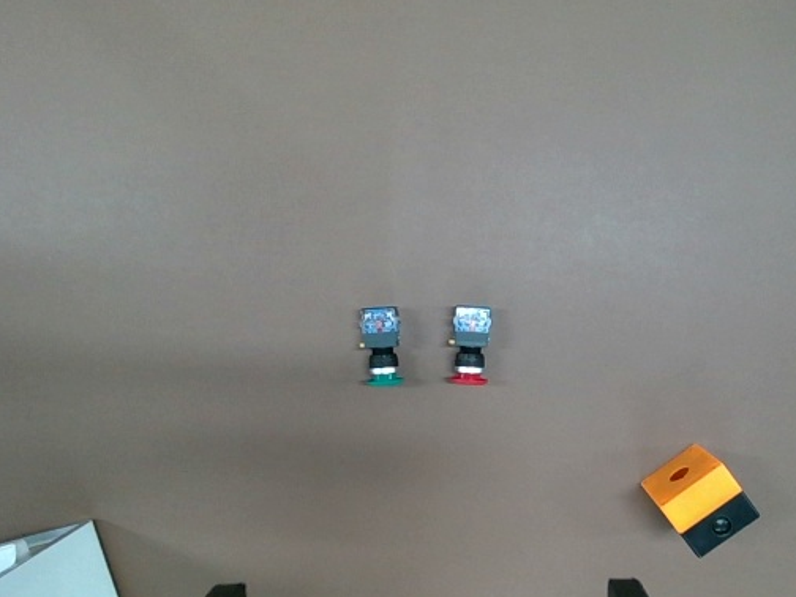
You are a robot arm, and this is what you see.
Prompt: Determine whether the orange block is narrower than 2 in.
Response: Nope

